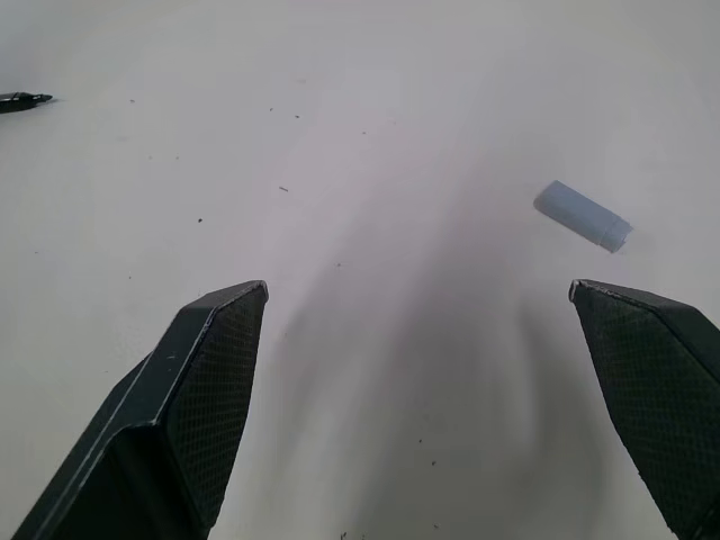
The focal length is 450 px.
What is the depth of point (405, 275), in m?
0.149
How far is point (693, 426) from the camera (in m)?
0.064
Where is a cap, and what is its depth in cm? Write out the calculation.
Position in the image: (582, 215)
Edges: (541, 191), (625, 241)
Size in the image = √((625 - 541)² + (241 - 191)²) = 98 px
Real size ≈ 3.2 cm
Depth = focal length · real size / size in the image = 450 · 3.2 / 98 = 14.7 cm
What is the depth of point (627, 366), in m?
0.081
